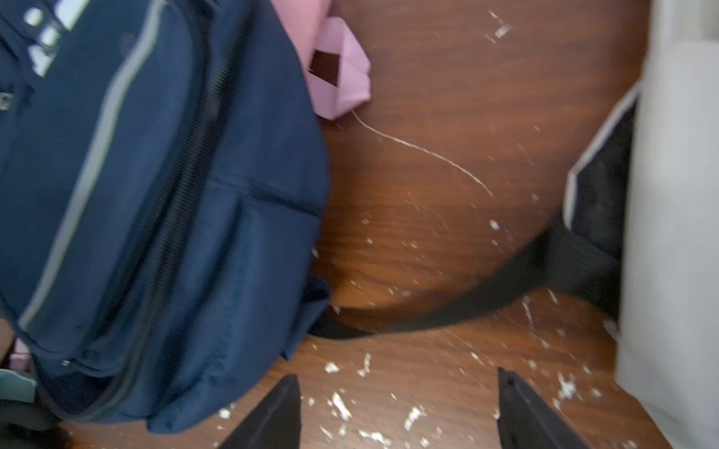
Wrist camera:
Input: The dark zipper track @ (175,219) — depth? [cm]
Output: 14.0
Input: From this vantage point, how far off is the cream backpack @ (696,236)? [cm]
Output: 11.4
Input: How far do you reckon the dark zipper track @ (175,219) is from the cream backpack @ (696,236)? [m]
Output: 0.234
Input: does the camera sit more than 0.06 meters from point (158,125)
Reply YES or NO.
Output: YES
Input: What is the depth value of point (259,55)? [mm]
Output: 151
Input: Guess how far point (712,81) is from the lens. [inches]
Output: 4.8
